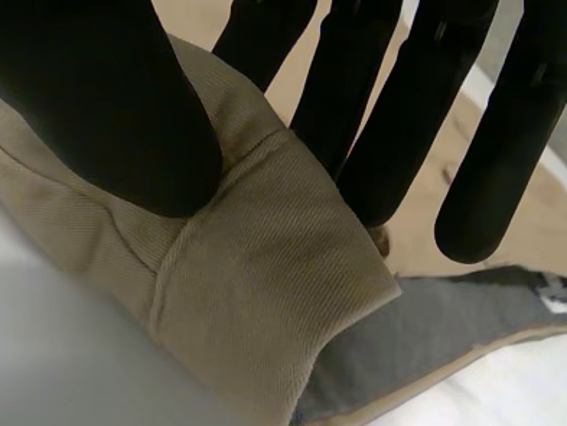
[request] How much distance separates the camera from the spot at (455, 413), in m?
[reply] 0.203 m
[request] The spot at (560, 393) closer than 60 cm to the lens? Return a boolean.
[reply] True
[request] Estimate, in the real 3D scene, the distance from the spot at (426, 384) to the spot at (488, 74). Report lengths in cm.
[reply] 61.0 cm
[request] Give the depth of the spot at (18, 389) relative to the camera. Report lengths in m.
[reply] 0.127 m
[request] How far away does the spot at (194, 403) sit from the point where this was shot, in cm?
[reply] 14.7 cm
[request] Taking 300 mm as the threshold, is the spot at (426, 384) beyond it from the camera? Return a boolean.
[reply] False
